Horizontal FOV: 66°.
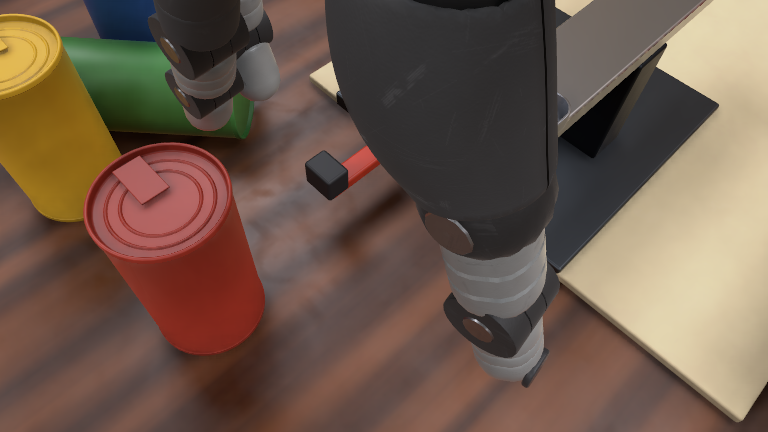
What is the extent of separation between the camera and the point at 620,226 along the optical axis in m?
0.375

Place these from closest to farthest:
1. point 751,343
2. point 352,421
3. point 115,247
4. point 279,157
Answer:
point 115,247, point 352,421, point 751,343, point 279,157

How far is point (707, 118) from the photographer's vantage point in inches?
16.77

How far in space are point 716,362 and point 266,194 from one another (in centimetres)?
28.5

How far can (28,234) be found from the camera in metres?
0.365

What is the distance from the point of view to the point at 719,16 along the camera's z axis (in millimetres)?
494

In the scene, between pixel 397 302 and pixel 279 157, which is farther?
pixel 279 157

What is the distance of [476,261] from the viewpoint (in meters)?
0.131

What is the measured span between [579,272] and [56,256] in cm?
31.7

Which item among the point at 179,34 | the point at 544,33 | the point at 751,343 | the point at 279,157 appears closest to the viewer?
the point at 544,33

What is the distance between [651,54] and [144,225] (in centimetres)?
28.3

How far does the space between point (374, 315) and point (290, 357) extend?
53 mm

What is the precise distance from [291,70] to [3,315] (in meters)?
0.251

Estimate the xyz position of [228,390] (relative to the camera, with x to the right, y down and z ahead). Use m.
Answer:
(-0.084, 0.094, 0.317)

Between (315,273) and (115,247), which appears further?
(315,273)

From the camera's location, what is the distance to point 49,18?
18.66 inches

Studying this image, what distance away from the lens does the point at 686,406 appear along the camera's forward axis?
1.056 ft

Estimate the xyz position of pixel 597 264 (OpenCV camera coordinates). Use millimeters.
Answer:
(130, 30, 359)

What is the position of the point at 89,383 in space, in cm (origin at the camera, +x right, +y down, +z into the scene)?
(-15.8, 9.0, 31.7)

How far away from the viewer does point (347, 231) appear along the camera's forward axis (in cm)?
37.5

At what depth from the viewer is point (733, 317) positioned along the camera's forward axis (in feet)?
1.126

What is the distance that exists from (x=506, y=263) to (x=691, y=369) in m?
0.253

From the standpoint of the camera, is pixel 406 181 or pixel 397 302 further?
pixel 397 302
